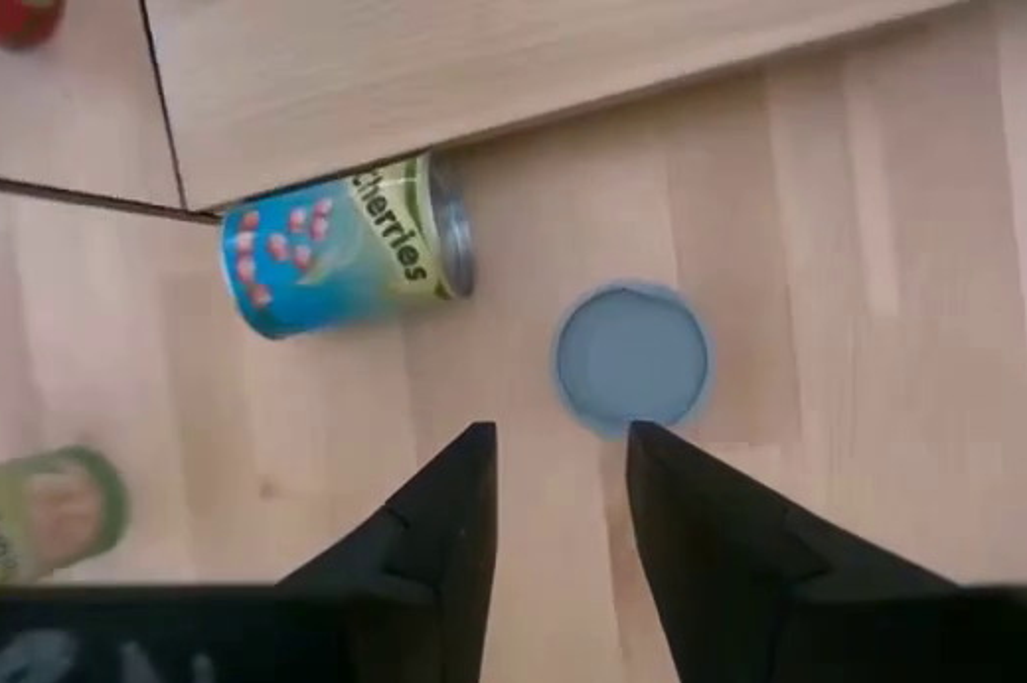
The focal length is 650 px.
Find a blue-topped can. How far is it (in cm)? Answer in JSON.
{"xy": [631, 360], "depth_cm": 25.9}
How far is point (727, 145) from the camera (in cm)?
29.8
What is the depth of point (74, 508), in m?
0.340
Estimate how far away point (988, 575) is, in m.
0.282
